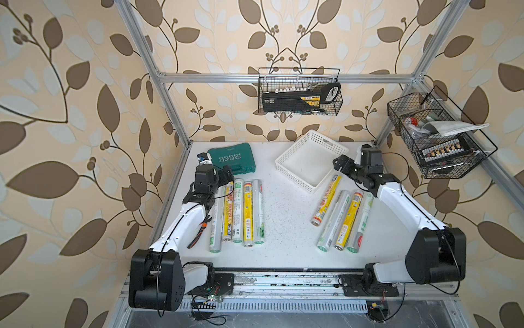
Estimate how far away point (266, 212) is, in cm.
94.5
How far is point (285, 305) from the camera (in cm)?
71.8
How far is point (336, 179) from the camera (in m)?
1.02
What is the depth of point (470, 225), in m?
0.69
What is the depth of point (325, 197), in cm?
95.7
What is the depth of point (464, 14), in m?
0.72
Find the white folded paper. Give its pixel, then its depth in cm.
(444, 128), 64.6 cm
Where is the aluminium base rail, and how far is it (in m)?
(245, 285), 0.763 m
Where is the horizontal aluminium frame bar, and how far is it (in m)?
(162, 78), 0.929 m
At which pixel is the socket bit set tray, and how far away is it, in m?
(457, 148), 0.660 m
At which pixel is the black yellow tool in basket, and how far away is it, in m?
(312, 97), 0.823 m
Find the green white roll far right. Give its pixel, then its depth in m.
(360, 223), 0.865 m
